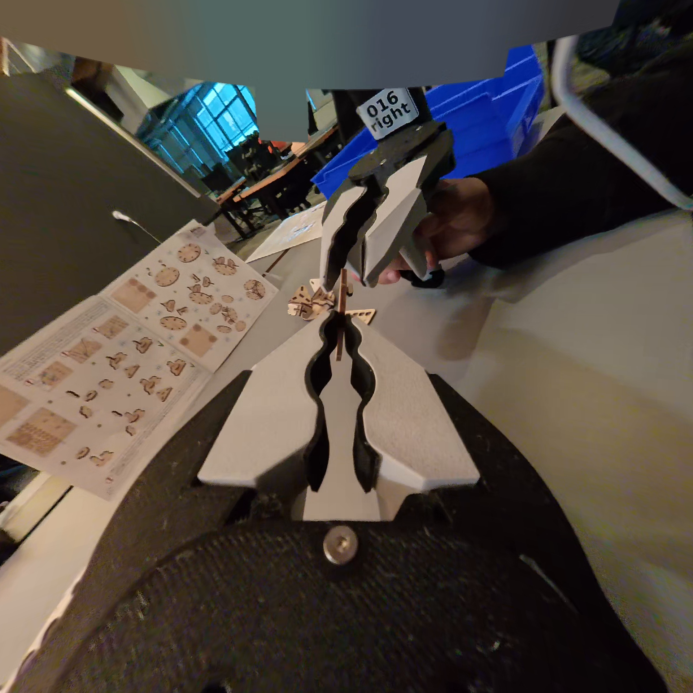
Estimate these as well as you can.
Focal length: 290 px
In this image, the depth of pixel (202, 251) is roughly 453 mm.
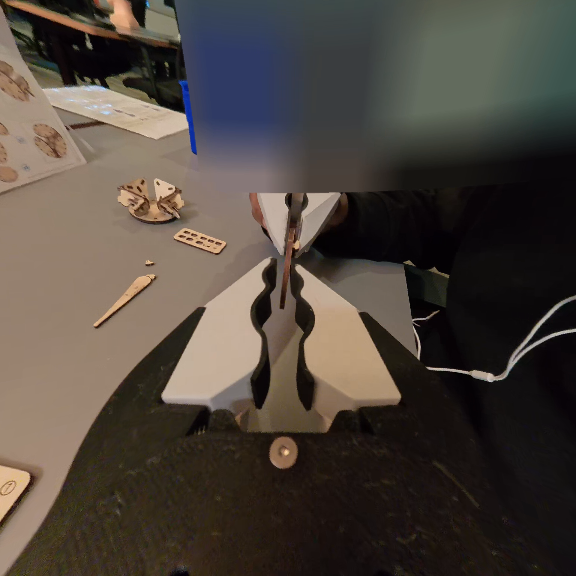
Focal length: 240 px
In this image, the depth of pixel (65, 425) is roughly 136 mm.
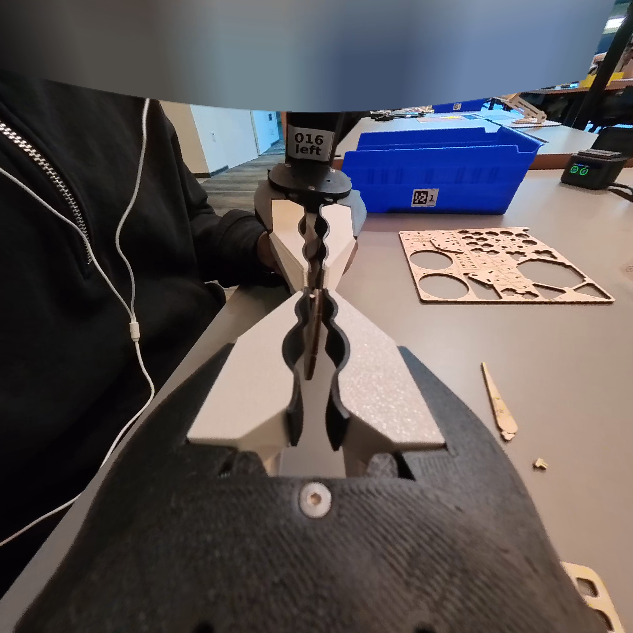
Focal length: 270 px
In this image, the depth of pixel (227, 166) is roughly 4142 mm.
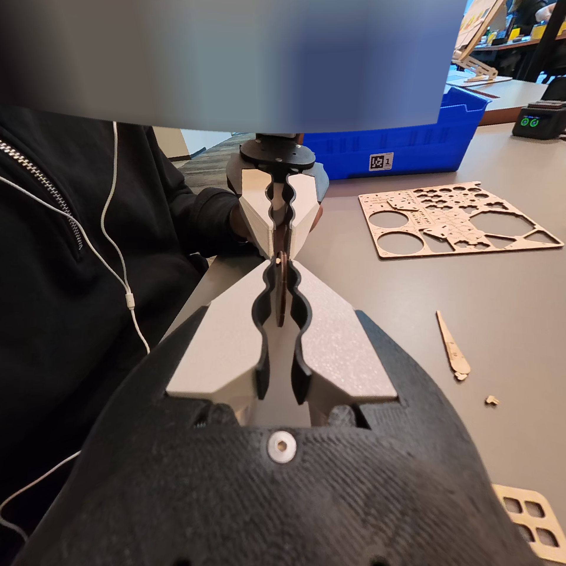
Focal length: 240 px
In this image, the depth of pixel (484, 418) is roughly 152 mm.
